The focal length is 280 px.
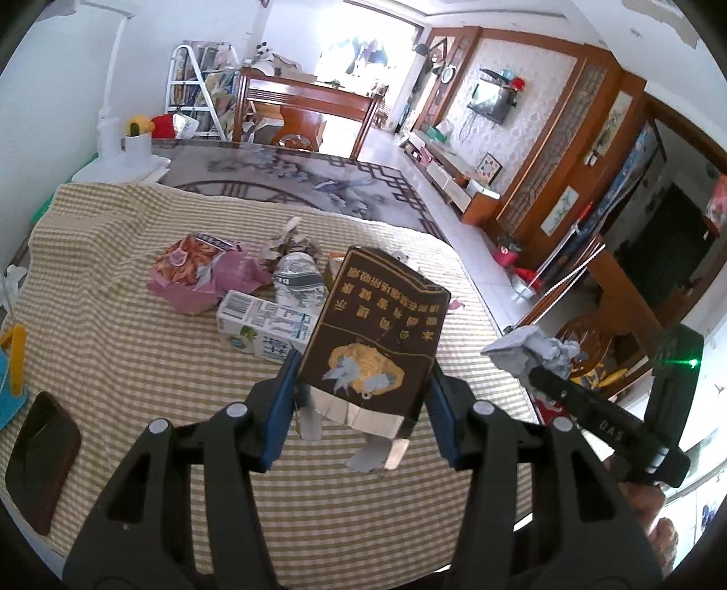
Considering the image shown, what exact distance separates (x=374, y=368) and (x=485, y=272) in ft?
7.45

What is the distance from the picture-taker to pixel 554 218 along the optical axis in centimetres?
200.3

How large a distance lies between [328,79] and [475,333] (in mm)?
5375

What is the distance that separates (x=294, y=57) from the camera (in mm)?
2601

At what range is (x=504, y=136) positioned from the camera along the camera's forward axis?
8.214 feet

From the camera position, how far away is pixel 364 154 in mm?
3134

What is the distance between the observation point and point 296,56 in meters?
2.59

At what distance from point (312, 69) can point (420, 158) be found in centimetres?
191.0

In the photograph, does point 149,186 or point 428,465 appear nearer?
point 428,465

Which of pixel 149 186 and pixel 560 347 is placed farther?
pixel 149 186

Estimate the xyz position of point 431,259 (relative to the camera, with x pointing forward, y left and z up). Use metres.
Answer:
(0.515, -0.132, 0.047)

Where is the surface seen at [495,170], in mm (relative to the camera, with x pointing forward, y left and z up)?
(2630, -1456, 1240)

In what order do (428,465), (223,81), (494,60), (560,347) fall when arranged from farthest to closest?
(494,60)
(223,81)
(428,465)
(560,347)

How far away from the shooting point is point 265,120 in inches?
64.00

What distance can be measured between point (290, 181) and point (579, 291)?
3.37 m

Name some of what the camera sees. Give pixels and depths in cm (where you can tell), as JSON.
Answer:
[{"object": "dark brown carton", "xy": [374, 344], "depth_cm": 10.4}, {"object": "checked cloth", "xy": [113, 317]}, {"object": "milk box", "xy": [261, 328], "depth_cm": 24.0}]

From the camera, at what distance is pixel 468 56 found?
2.81 metres

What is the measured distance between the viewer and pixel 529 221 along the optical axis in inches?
88.18
